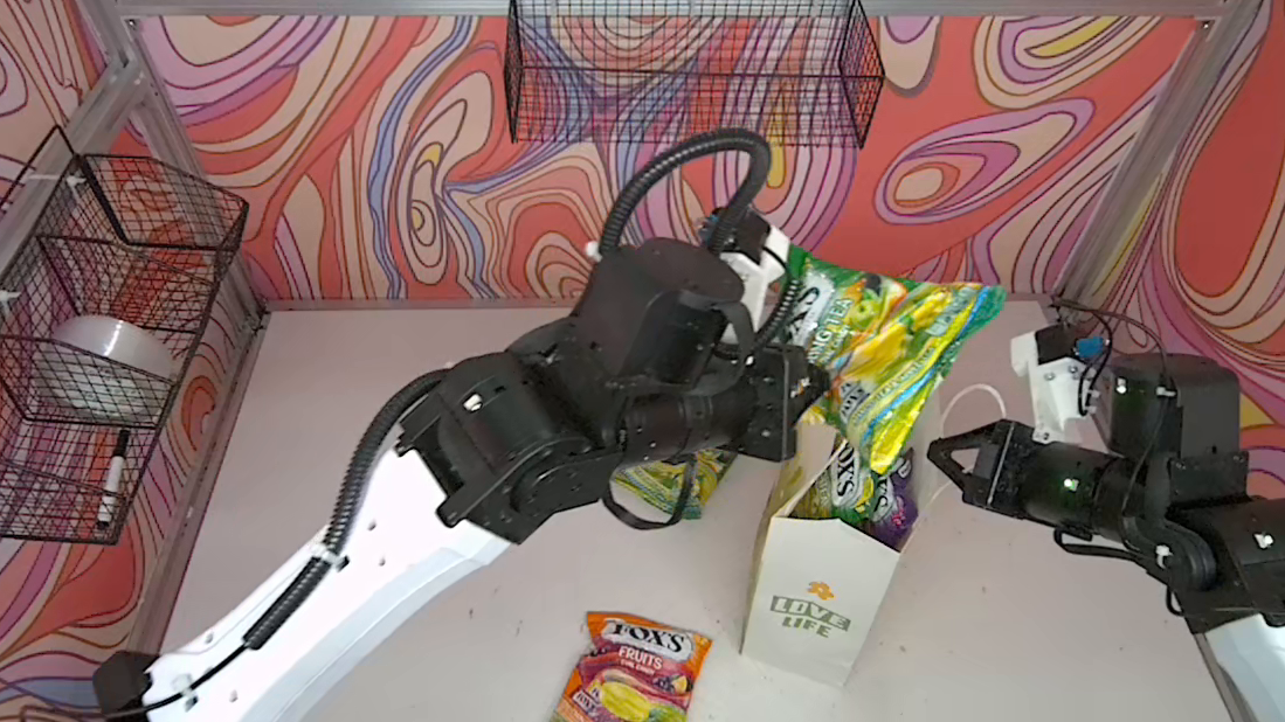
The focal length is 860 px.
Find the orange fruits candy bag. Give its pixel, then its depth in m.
(629, 684), 0.848 m
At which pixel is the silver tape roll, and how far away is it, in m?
(122, 339), 0.750 m
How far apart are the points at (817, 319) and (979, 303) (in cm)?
10.0
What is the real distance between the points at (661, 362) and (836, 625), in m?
0.478
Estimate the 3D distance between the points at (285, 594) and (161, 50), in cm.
84.6
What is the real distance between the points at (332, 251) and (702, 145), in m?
0.936
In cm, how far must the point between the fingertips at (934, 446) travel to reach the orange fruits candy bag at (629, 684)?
37.7
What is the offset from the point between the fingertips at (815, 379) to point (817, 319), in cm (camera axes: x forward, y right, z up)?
-2.0, -0.3, 4.0
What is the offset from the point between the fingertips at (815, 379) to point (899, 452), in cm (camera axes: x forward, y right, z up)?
-6.8, 3.6, -4.6
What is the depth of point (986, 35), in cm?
99.4
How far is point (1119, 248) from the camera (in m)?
1.173
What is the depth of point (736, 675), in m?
0.892
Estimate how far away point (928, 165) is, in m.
1.125
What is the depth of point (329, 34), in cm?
97.1
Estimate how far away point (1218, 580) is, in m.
0.467
